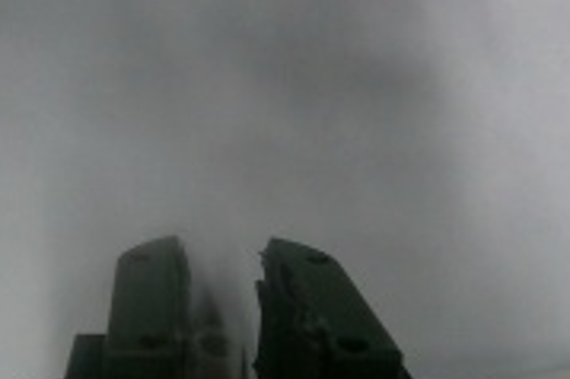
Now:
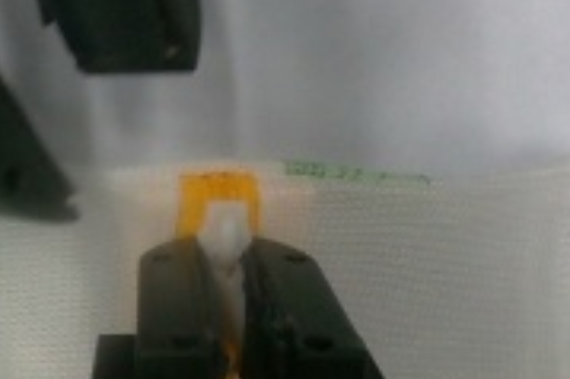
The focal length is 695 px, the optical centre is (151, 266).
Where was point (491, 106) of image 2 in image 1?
[546, 293]
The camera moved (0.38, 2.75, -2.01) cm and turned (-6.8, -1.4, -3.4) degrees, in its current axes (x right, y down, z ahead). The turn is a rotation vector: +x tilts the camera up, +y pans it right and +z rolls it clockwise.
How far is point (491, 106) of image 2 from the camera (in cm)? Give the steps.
Same point in image 1: (546, 293)
Lens distortion: small
Without the rotation = (546, 293) rotated by (6.8, 1.4, 3.4) degrees = (569, 235)
Disparity in y = 235 - 106 = 129 px
Pixels from centre = 235 - 266 = -31 px
Depth = (focal length · move down - pixels from centre · move ahead) / disparity = (695 · 2.75 - (-31) · (-2.01)) / 129 = (1911.25 - 62.31) / 129 = 1848.94 / 129 = 14.3 cm
